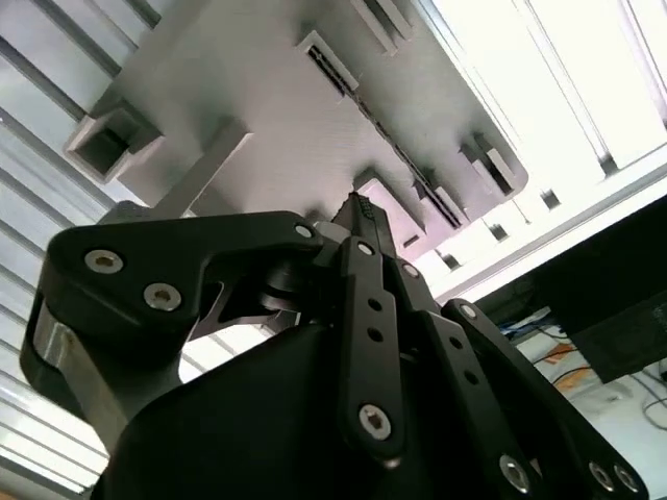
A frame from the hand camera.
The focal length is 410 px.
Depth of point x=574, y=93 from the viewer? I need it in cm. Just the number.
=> 24.0
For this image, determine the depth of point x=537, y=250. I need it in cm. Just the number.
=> 29.8
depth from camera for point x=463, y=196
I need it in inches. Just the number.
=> 10.7
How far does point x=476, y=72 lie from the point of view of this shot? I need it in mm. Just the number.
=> 236
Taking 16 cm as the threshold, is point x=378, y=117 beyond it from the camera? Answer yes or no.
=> yes
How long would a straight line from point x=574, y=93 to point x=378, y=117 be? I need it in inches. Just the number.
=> 4.6
